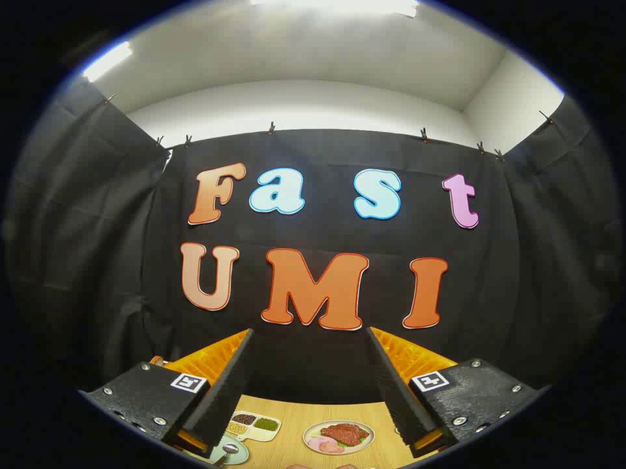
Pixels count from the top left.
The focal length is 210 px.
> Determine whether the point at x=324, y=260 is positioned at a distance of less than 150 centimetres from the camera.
Yes.
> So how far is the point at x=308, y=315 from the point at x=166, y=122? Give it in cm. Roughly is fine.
255 centimetres.
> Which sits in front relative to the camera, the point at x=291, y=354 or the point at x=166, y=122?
The point at x=291, y=354.
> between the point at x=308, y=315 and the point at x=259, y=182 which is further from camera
The point at x=259, y=182.
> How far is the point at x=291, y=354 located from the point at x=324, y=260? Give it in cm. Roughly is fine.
42 centimetres.
